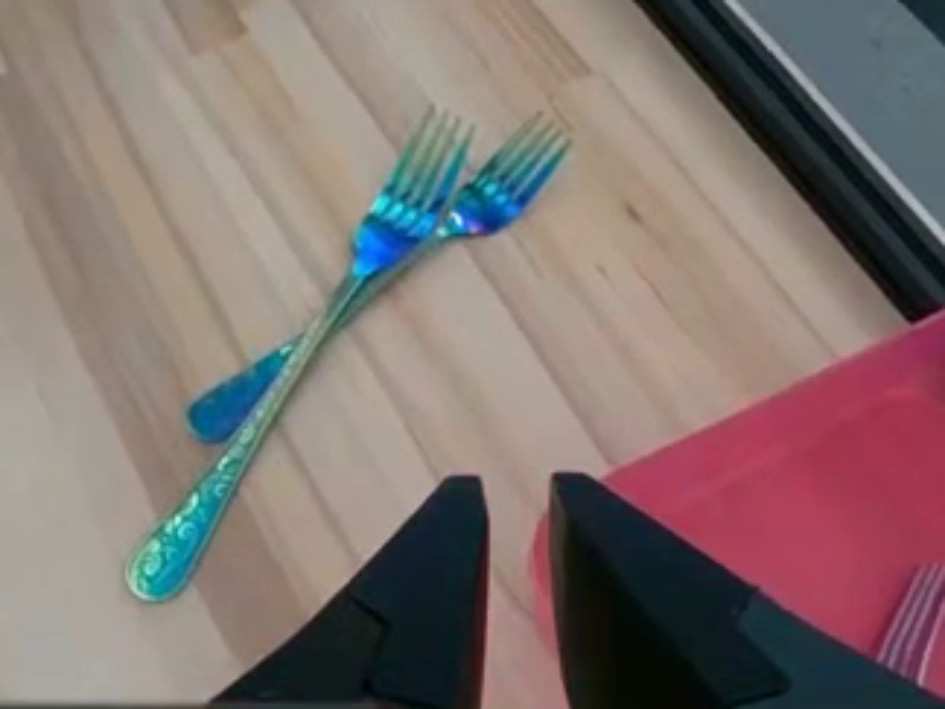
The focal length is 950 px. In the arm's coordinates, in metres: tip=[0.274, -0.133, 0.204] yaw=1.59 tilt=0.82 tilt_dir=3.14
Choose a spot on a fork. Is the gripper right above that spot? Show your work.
Fork: at (406, 211)
Going straight down, the gripper lands at: (456, 702)
Offset right in the picture ≈ -0.018 m
Offset up in the picture ≈ 0.177 m
Picture right, in the arm's axes = (cos(yaw), sin(yaw)) = (cos(1.59), sin(1.59)) = (-0.019, 1.000)
Picture up, in the arm's axes = (-sin(yaw), cos(yaw)) = (-1.000, -0.019)
Move = offset right × picture right + offset up × picture up = -0.018 × (-0.019, 1.000) + 0.177 × (-1.000, -0.019) = (-0.177, -0.021) m
Goal = tip + move = (0.274, -0.133) + (-0.177, -0.021) = (0.097, -0.154) m
Length of the move = √((-0.177)² + (-0.021)²) = 0.178 m
Lined up (within 0.02 m)? 0.178 ≥ 0.02, so no
